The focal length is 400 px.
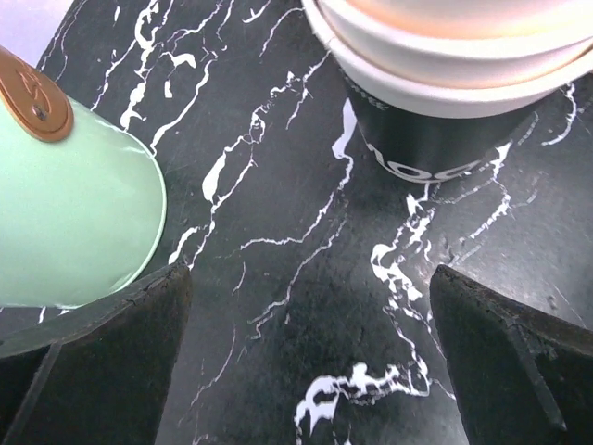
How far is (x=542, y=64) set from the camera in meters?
0.079

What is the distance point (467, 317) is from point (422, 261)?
0.253 ft

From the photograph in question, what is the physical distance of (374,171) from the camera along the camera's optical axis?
20.2cm

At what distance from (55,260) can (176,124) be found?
3.97 inches

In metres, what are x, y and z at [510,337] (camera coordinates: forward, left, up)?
(0.086, -0.048, -0.026)

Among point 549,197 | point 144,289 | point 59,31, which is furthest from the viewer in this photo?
point 59,31

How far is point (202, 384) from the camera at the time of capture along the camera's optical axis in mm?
198

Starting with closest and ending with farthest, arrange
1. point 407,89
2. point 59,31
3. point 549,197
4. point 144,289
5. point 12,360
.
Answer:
point 12,360 → point 407,89 → point 144,289 → point 549,197 → point 59,31

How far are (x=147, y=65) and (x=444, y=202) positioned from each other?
0.623 feet

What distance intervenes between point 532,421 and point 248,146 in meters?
0.179

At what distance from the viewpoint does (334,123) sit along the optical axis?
0.694 feet

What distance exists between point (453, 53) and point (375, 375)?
148 mm

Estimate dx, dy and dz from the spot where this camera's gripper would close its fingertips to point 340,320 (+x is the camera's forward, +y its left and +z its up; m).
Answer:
(0.041, -0.016, -0.028)

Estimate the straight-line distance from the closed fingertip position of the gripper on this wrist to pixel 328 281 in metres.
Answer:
0.049

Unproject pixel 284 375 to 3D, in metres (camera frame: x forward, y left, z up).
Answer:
(0.191, 0.005, -0.073)

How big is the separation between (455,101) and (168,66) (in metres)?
0.199

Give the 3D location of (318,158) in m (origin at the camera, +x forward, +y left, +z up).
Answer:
(0.210, -0.012, 0.033)

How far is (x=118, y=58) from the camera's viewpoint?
25.1 centimetres

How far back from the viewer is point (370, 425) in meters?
0.178

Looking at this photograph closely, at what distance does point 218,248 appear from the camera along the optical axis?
0.694ft

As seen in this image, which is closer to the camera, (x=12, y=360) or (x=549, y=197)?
(x=12, y=360)

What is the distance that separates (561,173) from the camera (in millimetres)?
182

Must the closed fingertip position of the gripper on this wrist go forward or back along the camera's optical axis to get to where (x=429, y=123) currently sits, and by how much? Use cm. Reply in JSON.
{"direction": "back", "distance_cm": 3.7}

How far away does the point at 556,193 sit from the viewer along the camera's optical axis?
0.181m

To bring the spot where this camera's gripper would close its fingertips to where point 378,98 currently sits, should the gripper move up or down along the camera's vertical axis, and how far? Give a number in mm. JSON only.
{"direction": "up", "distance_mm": 53}

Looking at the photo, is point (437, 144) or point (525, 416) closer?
point (525, 416)

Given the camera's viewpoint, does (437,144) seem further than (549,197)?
No
